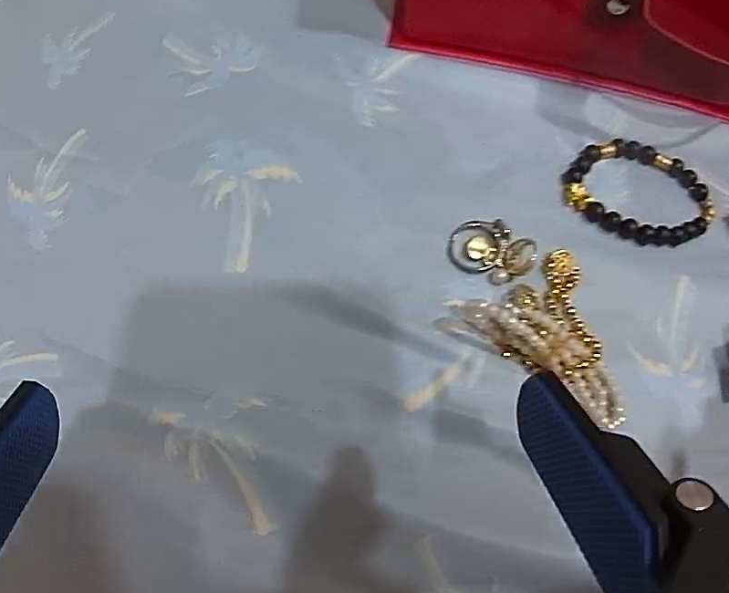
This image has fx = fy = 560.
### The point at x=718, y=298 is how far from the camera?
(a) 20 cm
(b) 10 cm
a

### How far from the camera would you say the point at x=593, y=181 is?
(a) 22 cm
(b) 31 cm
a

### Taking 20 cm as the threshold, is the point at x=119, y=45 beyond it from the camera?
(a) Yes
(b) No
a

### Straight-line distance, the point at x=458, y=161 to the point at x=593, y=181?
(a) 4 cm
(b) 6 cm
b

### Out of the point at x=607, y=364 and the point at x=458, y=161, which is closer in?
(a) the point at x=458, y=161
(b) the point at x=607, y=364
b

